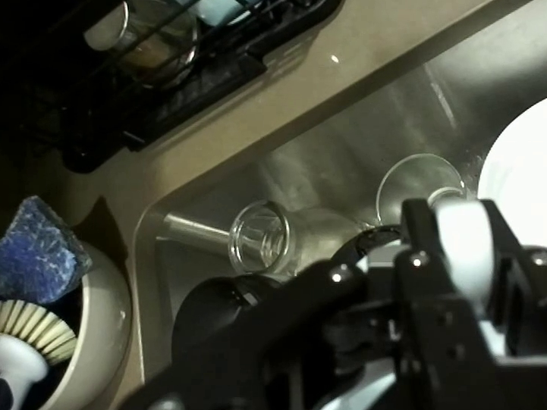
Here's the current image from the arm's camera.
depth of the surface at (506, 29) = 33.0 cm
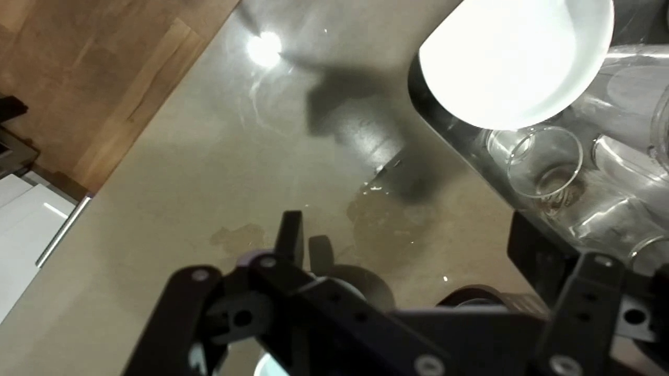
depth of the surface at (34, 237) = 109.8 cm
